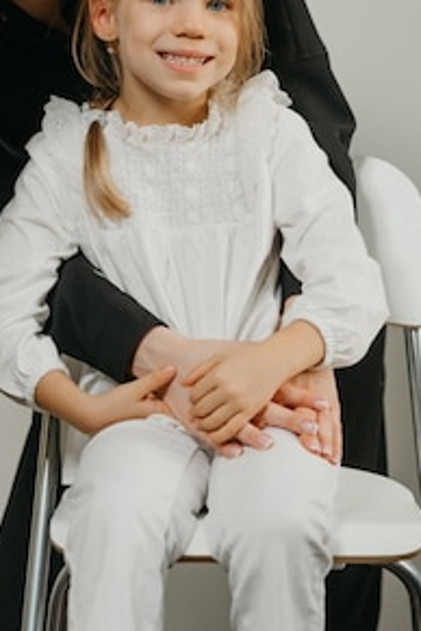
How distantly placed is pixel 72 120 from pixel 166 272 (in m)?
0.20

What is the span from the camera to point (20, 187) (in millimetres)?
1520

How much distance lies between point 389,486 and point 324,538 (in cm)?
23

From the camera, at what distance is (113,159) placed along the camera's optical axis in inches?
59.0

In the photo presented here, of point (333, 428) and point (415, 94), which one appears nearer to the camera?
point (333, 428)

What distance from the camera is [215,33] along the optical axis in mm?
1442

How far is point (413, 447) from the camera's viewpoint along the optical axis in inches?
81.6

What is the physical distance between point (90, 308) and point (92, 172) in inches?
6.0

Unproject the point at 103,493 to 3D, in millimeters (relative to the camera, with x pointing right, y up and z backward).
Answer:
(-86, -143, -1237)

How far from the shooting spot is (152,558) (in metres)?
1.21

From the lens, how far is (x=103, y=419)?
4.46ft

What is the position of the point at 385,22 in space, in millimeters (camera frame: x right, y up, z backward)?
(226, 379, -1992)

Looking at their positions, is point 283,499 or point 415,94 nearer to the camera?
point 283,499

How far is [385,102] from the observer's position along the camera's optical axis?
2.00m

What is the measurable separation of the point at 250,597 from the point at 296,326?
0.26m

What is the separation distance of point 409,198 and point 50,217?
38 cm

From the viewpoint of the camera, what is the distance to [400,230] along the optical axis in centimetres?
158

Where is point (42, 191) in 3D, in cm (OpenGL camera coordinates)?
(-17, 12, -151)

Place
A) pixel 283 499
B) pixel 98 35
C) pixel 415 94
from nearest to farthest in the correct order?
pixel 283 499 → pixel 98 35 → pixel 415 94

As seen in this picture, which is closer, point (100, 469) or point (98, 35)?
point (100, 469)

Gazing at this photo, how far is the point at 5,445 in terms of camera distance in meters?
2.05

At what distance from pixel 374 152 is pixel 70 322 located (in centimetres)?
73

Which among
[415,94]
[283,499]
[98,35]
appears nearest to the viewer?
[283,499]
